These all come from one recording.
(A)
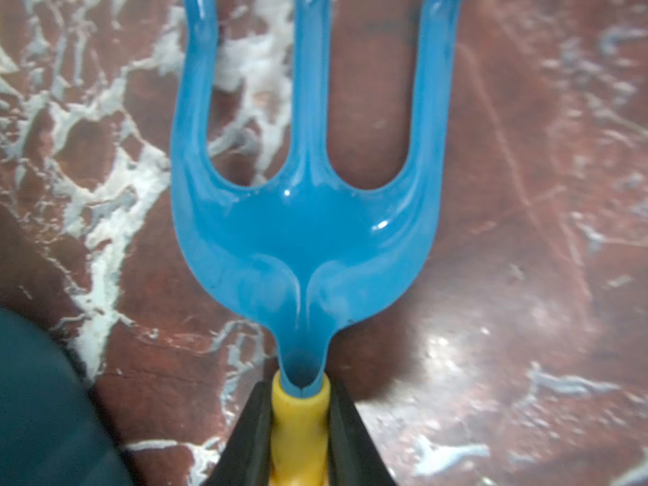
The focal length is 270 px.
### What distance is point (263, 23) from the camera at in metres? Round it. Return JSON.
{"result_m": 0.08}

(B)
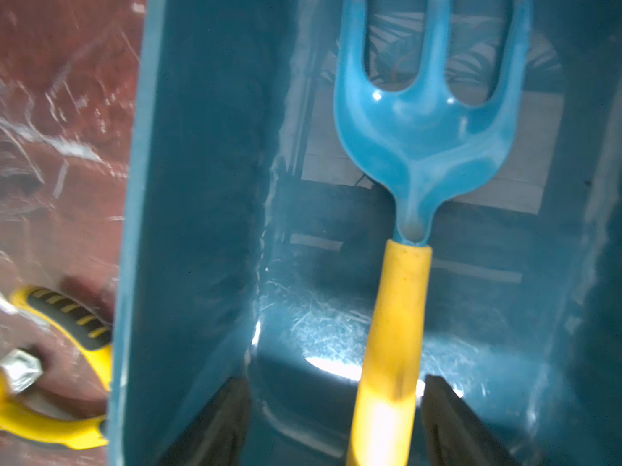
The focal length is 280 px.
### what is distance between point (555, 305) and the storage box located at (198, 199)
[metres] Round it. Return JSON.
{"result_m": 0.15}

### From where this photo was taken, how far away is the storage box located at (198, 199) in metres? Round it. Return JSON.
{"result_m": 0.10}

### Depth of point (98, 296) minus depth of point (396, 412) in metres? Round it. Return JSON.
{"result_m": 0.07}

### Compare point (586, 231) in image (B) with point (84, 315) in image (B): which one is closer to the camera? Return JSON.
{"result": "point (586, 231) in image (B)"}

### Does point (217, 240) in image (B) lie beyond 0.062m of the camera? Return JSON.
{"result": true}

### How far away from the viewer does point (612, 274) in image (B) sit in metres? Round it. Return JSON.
{"result_m": 0.10}

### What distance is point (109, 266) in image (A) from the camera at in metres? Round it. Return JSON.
{"result_m": 0.10}

